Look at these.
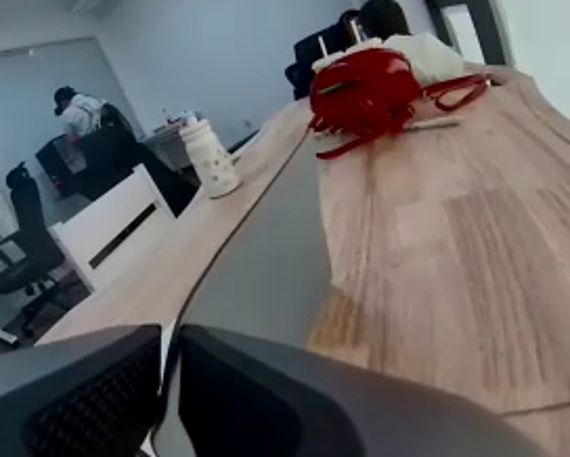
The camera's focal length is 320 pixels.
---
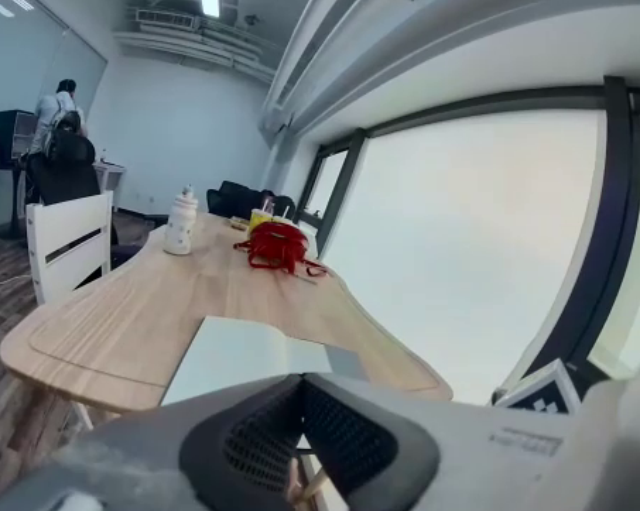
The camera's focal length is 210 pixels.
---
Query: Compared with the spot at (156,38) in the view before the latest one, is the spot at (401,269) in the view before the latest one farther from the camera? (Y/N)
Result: N
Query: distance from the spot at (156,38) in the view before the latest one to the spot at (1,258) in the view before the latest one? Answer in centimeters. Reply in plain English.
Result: As the crow flies, the spot at (156,38) in the view before the latest one to the spot at (1,258) in the view before the latest one is 305 cm.
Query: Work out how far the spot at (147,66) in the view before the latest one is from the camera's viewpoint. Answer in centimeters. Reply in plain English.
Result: The distance from the camera to the spot at (147,66) in the view before the latest one is 336 cm.
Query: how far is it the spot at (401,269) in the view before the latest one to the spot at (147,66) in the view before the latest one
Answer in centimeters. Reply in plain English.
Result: The real-world distance between the spot at (401,269) in the view before the latest one and the spot at (147,66) in the view before the latest one is approximately 409 cm.
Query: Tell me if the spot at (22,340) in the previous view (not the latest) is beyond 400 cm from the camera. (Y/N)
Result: N
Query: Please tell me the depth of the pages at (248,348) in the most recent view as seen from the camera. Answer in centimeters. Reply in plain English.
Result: The distance from the camera to the pages at (248,348) in the most recent view comes out to 29 cm.
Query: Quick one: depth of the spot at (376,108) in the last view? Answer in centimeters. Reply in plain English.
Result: The camera sees the spot at (376,108) in the last view at a depth of 123 cm.
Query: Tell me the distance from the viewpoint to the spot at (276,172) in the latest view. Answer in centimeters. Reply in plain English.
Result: The spot at (276,172) in the latest view has a depth from the camera of 285 cm.
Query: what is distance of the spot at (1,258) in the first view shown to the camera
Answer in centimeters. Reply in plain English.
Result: Looking through the camera, the spot at (1,258) in the first view shown is about 178 cm away.
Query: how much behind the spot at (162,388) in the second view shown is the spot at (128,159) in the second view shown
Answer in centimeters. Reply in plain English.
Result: The depth offset of the spot at (128,159) in the second view shown relative to the spot at (162,388) in the second view shown is 216 cm.
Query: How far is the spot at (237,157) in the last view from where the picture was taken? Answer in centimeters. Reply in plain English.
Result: The spot at (237,157) in the last view appears at a camera distance of 299 cm.
